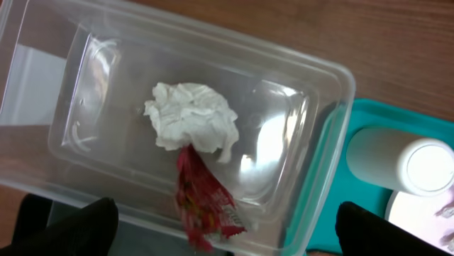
Query: If the white cup were shoved to the left across the picture, would it head toward the edge or the middle?
Result: the middle
Query: If a perception system reported the white cup's side relative to the gripper in the camera view with left and right swapped by a bug, which side would it report, left or right?
Result: left
